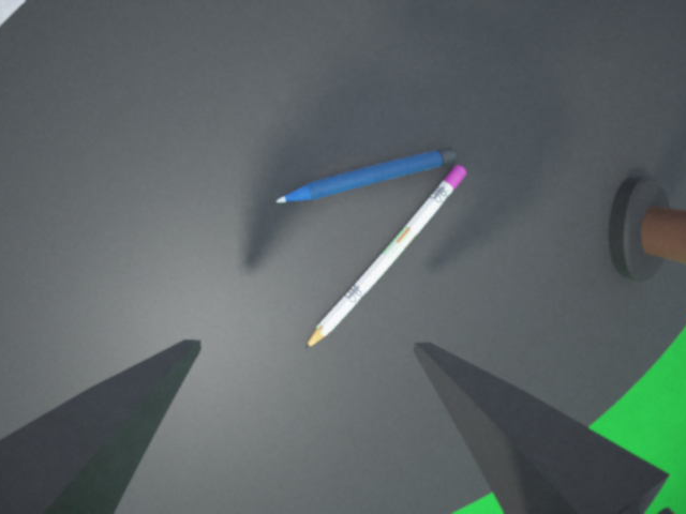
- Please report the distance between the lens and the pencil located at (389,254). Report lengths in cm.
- Roughly 18.0cm.
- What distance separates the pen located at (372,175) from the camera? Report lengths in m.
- About 0.169m from the camera.
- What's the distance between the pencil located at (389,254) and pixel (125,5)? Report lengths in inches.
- Approximately 9.1in.
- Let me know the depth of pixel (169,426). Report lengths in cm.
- Pixel (169,426) sits about 19.2cm away.
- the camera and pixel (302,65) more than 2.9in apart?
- yes
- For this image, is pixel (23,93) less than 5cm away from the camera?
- no
